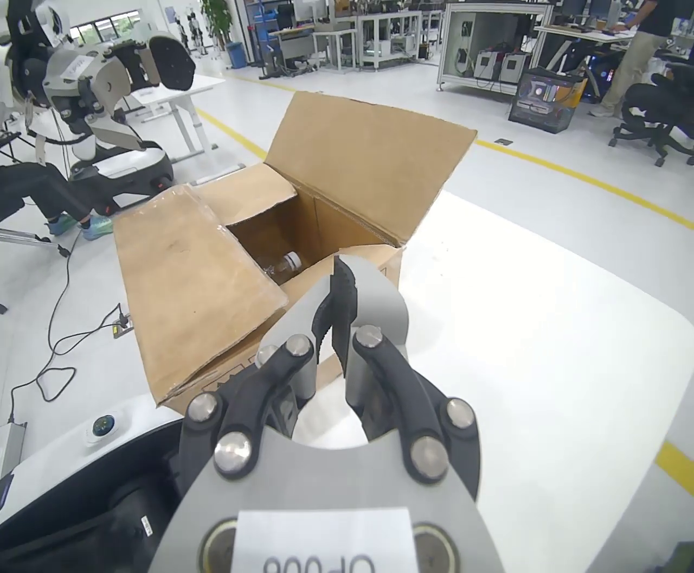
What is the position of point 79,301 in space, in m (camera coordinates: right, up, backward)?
(-1.350, -0.105, -1.317)

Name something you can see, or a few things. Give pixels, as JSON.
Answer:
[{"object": "box", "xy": [368, 146]}]

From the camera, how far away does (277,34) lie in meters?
4.204

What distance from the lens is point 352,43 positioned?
407.3 cm

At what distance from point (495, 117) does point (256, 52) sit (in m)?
4.774

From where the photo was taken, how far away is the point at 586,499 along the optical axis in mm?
227

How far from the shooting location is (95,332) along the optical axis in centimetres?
117.4

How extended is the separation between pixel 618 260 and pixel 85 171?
2.991 metres

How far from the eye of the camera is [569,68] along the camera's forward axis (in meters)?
2.146

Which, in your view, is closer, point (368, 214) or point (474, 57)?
point (368, 214)

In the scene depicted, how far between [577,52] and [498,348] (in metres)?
3.346

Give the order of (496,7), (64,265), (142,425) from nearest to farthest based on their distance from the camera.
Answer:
(142,425), (64,265), (496,7)

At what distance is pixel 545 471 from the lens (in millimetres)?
248

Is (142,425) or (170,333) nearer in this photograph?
(170,333)

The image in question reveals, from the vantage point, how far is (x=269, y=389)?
0.072 m

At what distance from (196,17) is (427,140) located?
723.9cm

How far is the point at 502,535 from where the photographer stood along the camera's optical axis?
22.1 cm

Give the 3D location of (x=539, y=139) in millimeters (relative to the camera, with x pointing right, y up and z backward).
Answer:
(1721, 1207, -2091)
